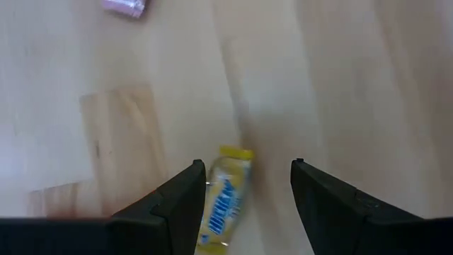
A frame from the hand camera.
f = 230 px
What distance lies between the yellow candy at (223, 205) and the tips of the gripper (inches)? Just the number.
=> 1.0
